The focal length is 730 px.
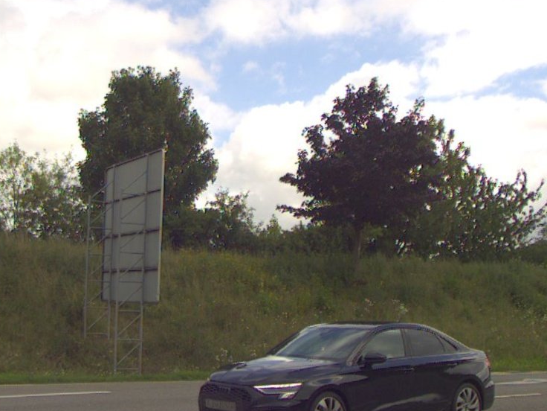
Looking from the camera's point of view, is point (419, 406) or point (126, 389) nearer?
point (419, 406)

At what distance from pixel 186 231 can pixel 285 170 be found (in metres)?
5.52

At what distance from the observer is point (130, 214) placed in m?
20.3

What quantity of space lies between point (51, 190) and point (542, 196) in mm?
26205

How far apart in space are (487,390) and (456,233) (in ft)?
114

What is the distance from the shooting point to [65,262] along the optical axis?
924 inches

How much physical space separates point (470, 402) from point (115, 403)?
5126 mm

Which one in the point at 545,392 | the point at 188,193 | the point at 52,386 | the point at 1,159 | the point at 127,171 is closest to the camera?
the point at 52,386

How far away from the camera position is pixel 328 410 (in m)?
8.74

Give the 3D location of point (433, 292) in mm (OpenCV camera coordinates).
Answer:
(6354, 3466, 31600)

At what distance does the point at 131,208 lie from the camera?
2036 centimetres

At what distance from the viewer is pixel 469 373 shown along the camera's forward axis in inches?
423

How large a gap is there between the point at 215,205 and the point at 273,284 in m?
6.45

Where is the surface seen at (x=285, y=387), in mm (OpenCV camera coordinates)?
(135, 2074, 8745)

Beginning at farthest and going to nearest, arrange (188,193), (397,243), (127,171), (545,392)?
(397,243) > (188,193) > (127,171) > (545,392)

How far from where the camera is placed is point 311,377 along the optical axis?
28.7ft

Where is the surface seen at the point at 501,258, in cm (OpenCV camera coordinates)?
(1085, 263, 3878)

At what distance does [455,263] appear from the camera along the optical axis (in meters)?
35.6

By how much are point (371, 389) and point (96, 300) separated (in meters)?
13.4

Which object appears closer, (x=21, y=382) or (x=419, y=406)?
(x=419, y=406)

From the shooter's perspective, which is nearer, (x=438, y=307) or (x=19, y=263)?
(x=19, y=263)

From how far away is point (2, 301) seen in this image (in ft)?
65.9

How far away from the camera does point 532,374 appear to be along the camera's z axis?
19.2 m
